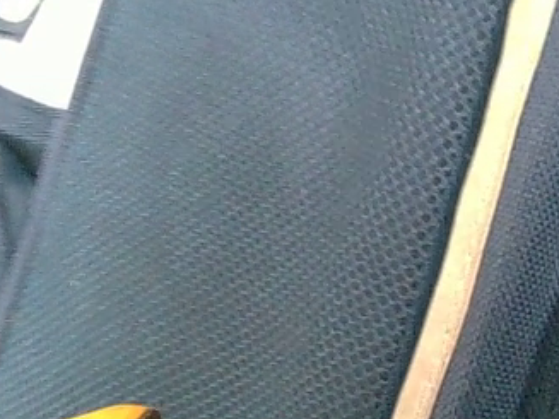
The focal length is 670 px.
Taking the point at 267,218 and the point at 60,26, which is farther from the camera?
the point at 60,26

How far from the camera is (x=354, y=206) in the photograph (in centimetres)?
10.9

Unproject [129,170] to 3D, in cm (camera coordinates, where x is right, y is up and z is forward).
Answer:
(-3.0, 0.8, 14.0)

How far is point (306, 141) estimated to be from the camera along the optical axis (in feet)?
0.390

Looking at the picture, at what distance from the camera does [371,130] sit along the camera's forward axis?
109mm

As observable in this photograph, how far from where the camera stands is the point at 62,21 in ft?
0.604

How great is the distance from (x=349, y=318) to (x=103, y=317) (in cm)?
5.5

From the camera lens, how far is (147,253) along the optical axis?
13.3 centimetres

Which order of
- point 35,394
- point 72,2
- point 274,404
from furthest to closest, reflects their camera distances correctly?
point 72,2, point 35,394, point 274,404

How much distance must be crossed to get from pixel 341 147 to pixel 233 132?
0.025 metres

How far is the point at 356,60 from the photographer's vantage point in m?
0.115

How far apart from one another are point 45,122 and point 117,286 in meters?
0.065

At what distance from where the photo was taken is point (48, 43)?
0.606 feet

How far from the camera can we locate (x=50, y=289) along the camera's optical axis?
0.146 m

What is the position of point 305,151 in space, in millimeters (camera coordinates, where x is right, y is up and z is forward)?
(5, 10, 119)

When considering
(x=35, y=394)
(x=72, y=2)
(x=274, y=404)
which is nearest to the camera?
(x=274, y=404)

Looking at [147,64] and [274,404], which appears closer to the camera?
[274,404]

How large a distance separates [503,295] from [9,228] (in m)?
0.138

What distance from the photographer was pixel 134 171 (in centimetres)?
13.9

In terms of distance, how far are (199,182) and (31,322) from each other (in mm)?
49

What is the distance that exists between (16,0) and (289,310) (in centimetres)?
13.5

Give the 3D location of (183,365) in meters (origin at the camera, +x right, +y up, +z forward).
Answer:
(-0.017, -0.028, 0.123)

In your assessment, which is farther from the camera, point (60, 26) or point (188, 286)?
point (60, 26)
